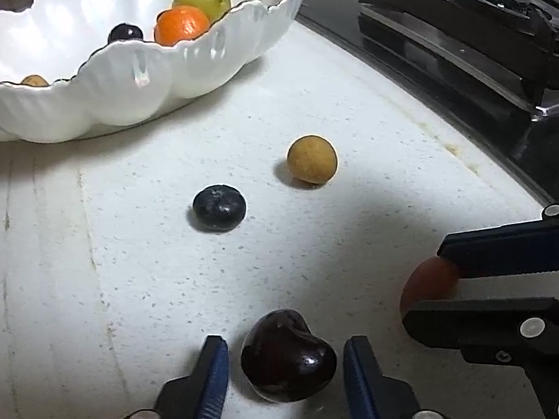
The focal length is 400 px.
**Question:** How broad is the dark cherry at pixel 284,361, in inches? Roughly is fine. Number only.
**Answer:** 1

